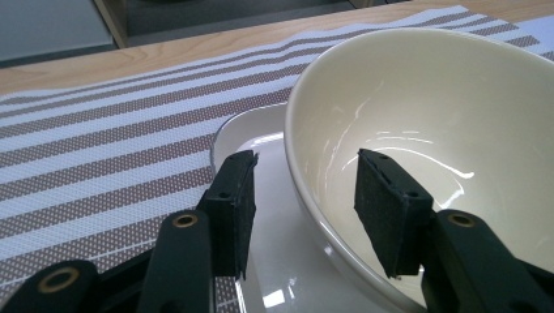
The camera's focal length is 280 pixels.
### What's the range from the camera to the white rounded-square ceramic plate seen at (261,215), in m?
~0.146m

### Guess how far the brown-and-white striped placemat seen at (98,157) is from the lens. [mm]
~167mm

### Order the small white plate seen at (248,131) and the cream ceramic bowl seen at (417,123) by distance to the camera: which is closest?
The cream ceramic bowl

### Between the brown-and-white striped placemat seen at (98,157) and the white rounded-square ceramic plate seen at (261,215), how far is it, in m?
~0.104m

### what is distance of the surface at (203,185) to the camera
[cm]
~15.6cm

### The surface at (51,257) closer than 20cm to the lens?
Yep

